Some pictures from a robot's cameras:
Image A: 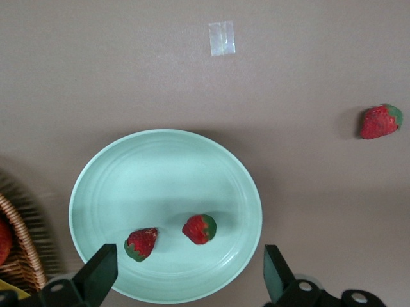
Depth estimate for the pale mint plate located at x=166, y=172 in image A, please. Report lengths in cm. 26.2 cm
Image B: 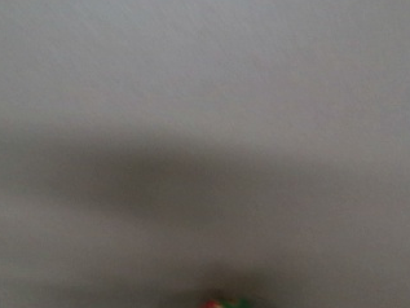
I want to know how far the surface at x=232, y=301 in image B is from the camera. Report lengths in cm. 25.4 cm
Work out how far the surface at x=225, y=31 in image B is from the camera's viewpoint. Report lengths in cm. 23.7 cm
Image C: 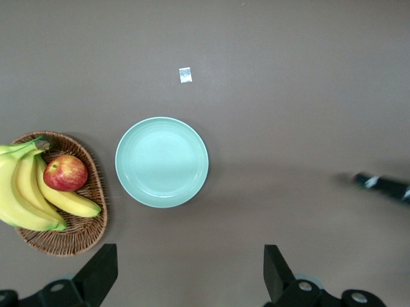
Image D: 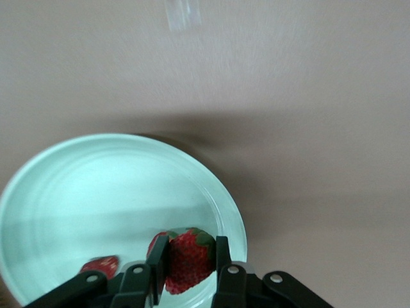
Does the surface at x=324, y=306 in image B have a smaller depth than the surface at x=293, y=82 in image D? no
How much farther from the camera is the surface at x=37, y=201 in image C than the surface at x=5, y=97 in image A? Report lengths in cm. 23.3 cm
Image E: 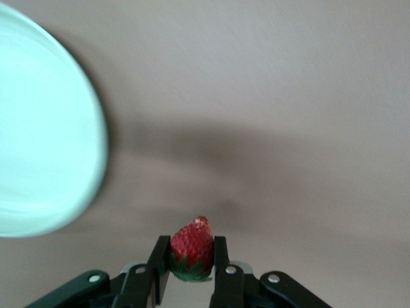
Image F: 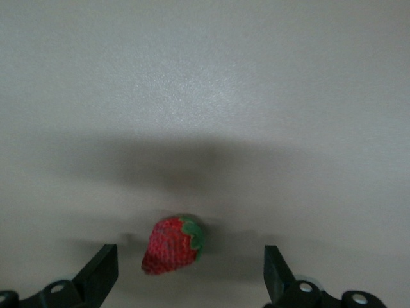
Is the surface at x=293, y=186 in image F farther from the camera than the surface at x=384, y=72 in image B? no
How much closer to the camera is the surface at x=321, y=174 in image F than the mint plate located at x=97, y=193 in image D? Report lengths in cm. 4.3 cm
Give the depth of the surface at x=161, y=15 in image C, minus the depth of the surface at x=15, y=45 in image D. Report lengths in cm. 31.9 cm
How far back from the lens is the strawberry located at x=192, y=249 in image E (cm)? 13.8 cm
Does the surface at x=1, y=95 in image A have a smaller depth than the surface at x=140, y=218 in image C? yes
